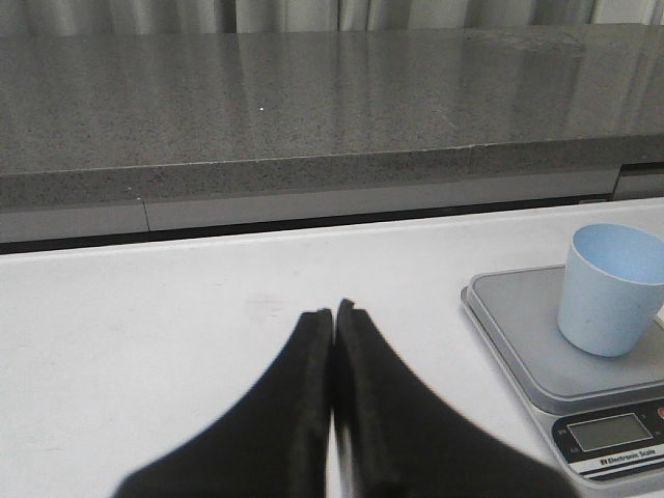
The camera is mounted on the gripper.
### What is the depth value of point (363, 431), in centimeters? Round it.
7

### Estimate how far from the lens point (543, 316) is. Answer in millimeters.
430

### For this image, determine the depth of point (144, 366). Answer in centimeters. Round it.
43

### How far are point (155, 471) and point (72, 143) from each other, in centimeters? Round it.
60

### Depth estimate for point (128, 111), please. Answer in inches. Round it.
26

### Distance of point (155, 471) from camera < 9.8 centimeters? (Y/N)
Y.

